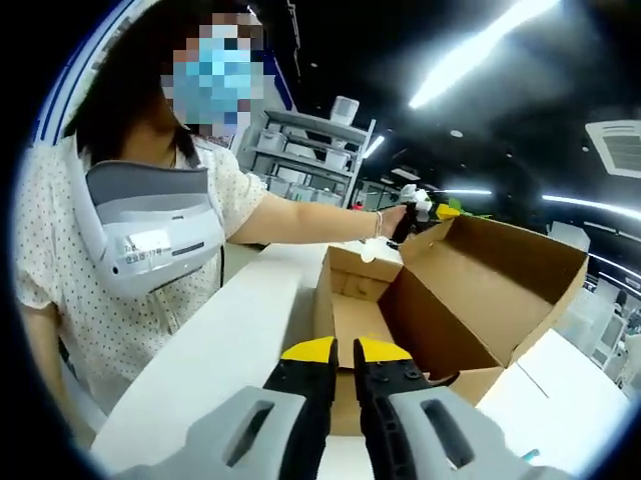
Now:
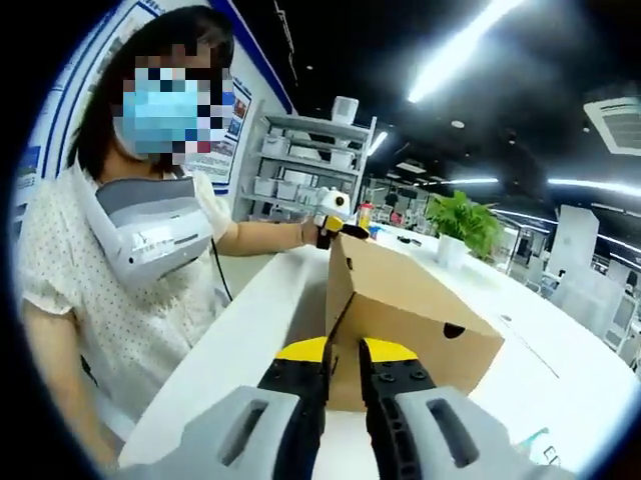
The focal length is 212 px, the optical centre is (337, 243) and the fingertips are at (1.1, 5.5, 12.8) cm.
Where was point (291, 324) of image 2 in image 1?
[286, 330]
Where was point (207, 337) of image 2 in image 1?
[185, 331]
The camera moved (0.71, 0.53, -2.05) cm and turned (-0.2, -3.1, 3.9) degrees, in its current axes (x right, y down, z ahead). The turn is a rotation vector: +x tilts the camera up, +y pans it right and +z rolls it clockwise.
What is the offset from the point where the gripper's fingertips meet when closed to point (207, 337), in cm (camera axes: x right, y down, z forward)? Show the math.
Same point in image 1: (185, 331)
Lens distortion: too large to triangulate
Estimated depth ~ 19.2 cm
Right of the camera ~ -14.9 cm
Down from the camera ~ 10.8 cm
From the fingertips = (right, down, depth) - fingertips = (-14.9, 10.8, 19.2) - (1.1, 5.5, 12.8) = (-16.0, 5.3, 6.4) cm
Between the fingers? no
